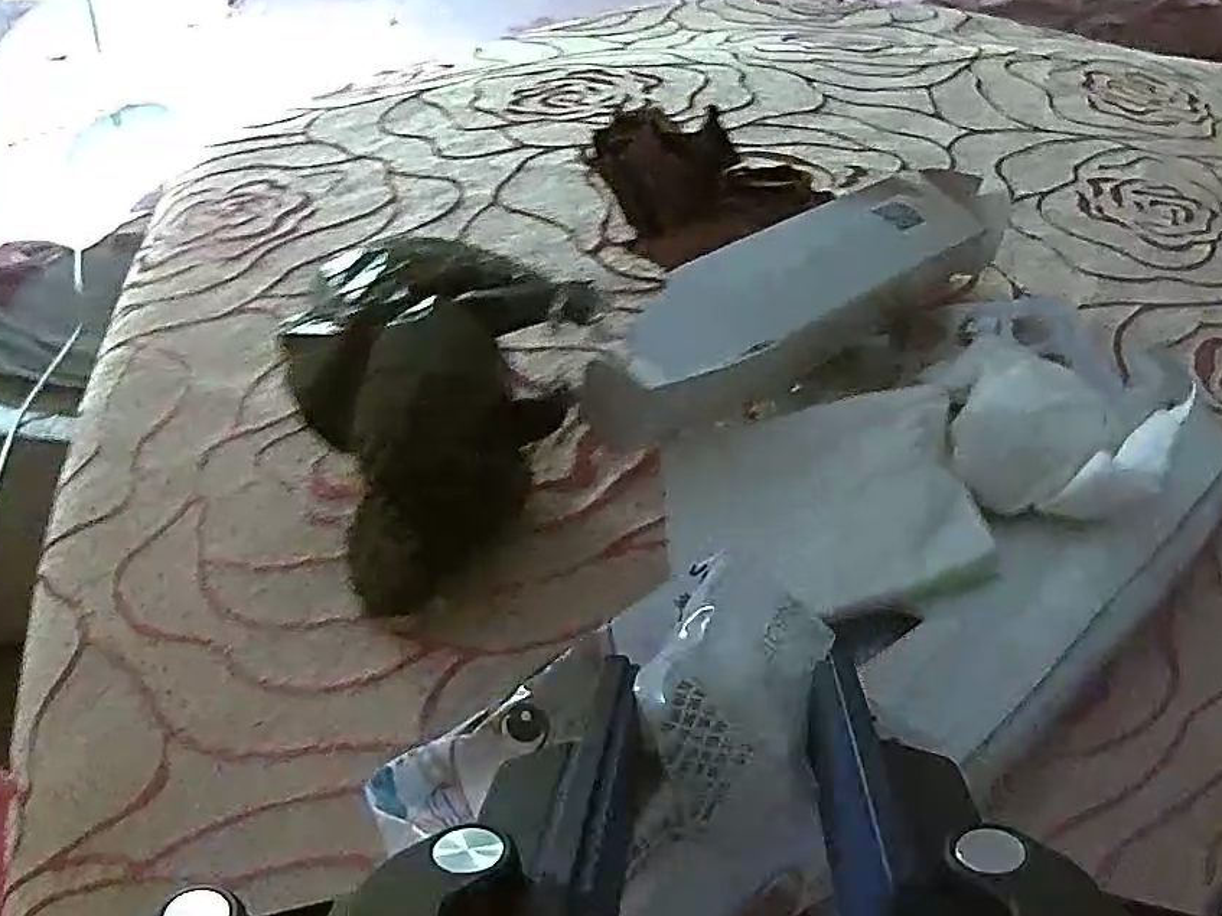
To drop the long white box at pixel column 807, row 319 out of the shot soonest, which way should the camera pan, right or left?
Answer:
left
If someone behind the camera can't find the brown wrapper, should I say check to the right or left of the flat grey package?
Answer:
left
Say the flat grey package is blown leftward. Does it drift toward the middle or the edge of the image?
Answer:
the middle
